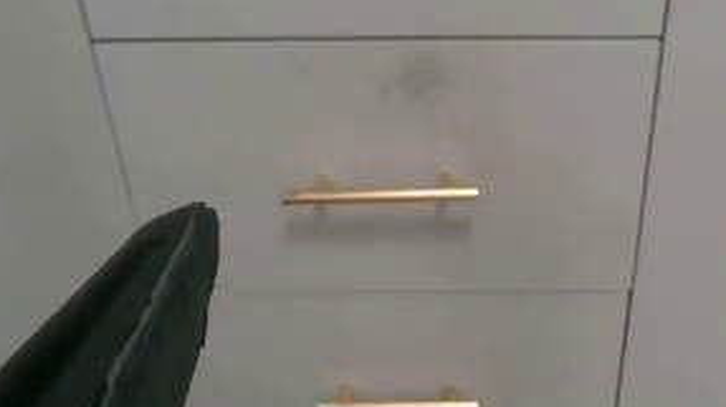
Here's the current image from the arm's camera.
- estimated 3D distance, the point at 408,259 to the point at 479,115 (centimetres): 14.5
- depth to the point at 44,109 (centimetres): 64.9
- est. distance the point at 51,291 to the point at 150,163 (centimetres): 17.5
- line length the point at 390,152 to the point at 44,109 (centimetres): 25.7
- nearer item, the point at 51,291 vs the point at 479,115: point at 479,115
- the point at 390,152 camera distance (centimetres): 63.4
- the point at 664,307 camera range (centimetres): 69.5
